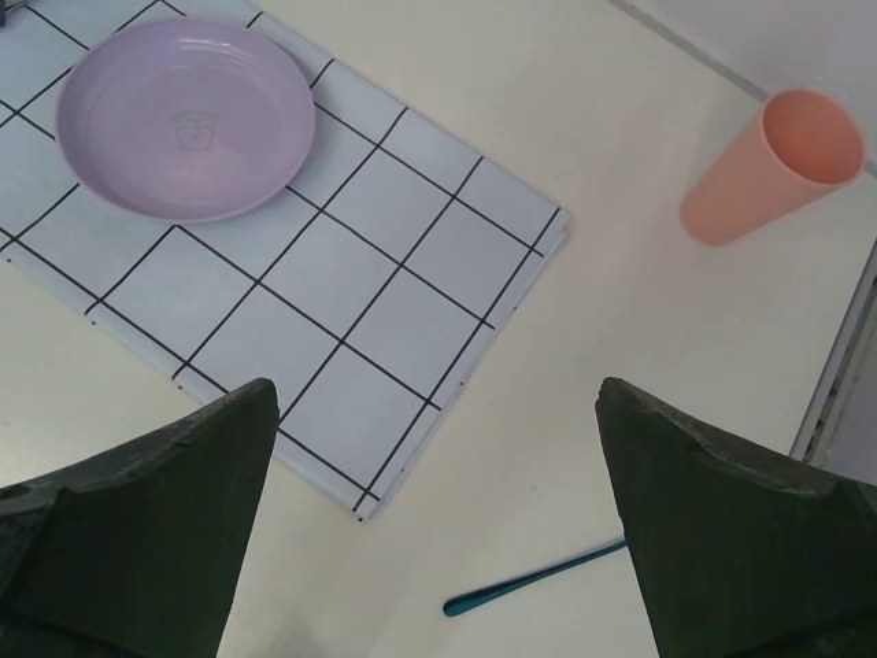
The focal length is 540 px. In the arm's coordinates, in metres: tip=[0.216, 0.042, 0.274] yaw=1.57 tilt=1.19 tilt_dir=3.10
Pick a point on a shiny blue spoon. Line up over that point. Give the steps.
Shiny blue spoon: pixel (461, 603)
Going straight down, the gripper lands at: (397, 454)
Error right in the image ≈ 0.048 m
Error up in the image ≈ -0.104 m
Image right, in the arm's axes = (cos(yaw), sin(yaw)) = (cos(1.57), sin(1.57)) = (0.001, 1.000)
Image up, in the arm's axes = (-sin(yaw), cos(yaw)) = (-1.000, 0.001)
Move = error right * image right + error up * image up = 0.048 * (0.001, 1.000) + (-0.104) * (-1.000, 0.001) = (0.104, 0.048) m
Goal = tip + move = (0.216, 0.042) + (0.104, 0.048) = (0.320, 0.090) m
Length of the move = sqrt(0.104^2 + 0.048^2) = 0.115 m
Lined up to begin with (within 0.02 m)? 0.115 >= 0.02, so no
